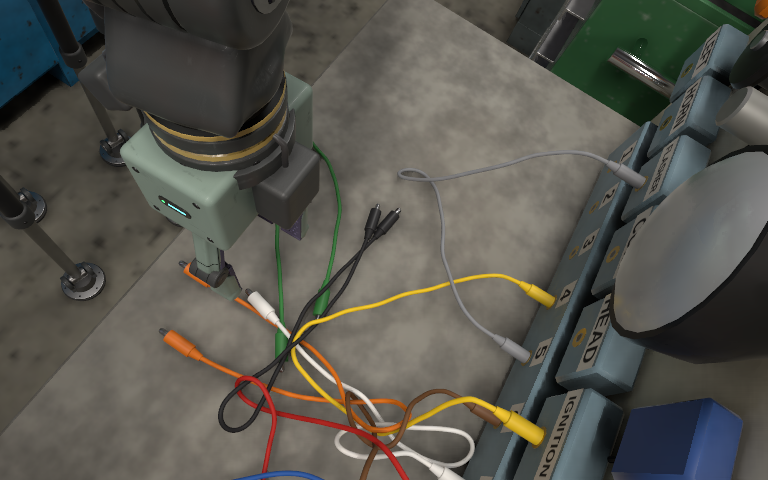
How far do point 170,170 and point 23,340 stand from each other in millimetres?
1263

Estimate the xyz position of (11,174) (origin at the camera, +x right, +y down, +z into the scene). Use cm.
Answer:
(-97.2, -17.1, 135.5)

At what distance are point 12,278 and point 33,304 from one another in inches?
3.40

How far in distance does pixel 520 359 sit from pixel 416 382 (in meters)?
0.100

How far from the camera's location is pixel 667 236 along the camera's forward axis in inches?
10.30

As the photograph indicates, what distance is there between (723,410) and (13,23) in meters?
1.495

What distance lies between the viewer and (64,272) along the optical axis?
1289 millimetres

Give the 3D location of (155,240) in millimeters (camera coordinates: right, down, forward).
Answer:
(-601, 1, 1366)

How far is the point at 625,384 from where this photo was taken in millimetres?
348

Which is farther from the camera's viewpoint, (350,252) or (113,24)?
(350,252)

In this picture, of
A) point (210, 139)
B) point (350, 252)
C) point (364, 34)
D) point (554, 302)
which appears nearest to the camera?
point (210, 139)

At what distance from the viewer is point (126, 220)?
1370 mm

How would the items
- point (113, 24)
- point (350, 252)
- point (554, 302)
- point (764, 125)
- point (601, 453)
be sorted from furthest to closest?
point (350, 252) > point (554, 302) > point (764, 125) > point (601, 453) > point (113, 24)

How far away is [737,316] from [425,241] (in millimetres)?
356

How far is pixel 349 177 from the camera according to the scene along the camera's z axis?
569 millimetres

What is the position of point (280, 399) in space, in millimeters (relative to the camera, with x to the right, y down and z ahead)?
(-93, 143, 467)

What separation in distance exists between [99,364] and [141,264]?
38.00 inches

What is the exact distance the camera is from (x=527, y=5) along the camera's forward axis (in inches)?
69.01

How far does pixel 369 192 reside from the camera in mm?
566

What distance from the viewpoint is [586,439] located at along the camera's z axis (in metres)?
0.328

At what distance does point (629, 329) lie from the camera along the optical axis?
0.870 ft

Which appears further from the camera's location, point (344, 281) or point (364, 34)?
point (364, 34)

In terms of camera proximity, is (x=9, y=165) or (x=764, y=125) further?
(x=9, y=165)
